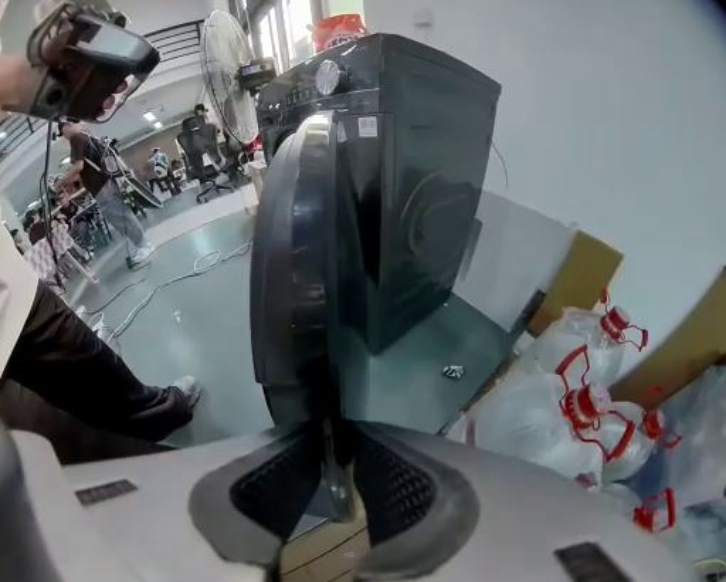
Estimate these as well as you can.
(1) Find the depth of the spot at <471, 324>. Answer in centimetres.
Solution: 86.3 cm
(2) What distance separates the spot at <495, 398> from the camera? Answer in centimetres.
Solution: 40.4 cm
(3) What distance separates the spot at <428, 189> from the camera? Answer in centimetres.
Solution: 45.6 cm
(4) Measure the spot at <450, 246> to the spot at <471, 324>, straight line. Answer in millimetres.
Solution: 382 mm
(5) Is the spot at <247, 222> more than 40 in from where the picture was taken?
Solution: Yes
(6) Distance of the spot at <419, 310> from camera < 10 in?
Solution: No
